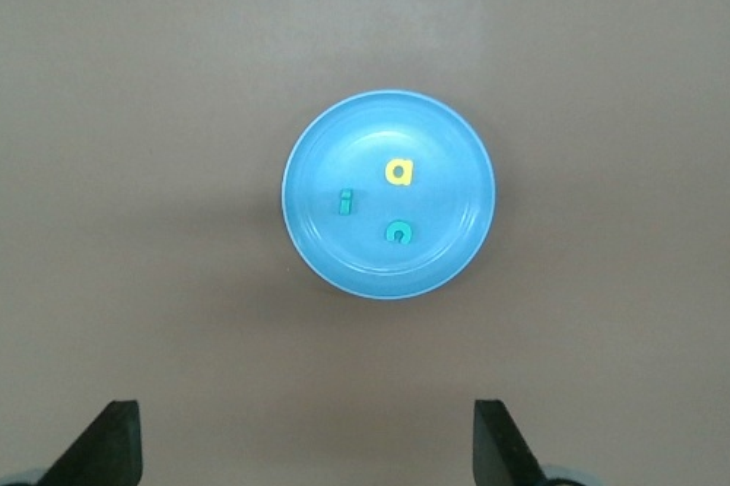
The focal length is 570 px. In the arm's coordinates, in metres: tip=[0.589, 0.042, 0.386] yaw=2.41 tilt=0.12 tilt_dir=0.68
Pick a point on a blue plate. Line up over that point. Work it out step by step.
Blue plate: pixel (390, 181)
Where the gripper would land: (341, 181)
Offset right in the image ≈ 0.047 m
Offset up in the image ≈ 0.000 m
Image right, in the arm's axes = (cos(yaw), sin(yaw)) = (cos(2.41), sin(2.41)) = (-0.744, 0.668)
Image up, in the arm's axes = (-sin(yaw), cos(yaw)) = (-0.668, -0.744)
Move = offset right × image right + offset up × image up = 0.047 × (-0.744, 0.668) + 0.000 × (-0.668, -0.744) = (-0.035, 0.031) m
Target = tip + move = (0.589, 0.042) + (-0.035, 0.031) = (0.554, 0.073) m
Distance to move = √((-0.035)² + 0.031²) = 0.047 m
Lined up already (within 0.02 m)? 0.047 ≥ 0.02, so no
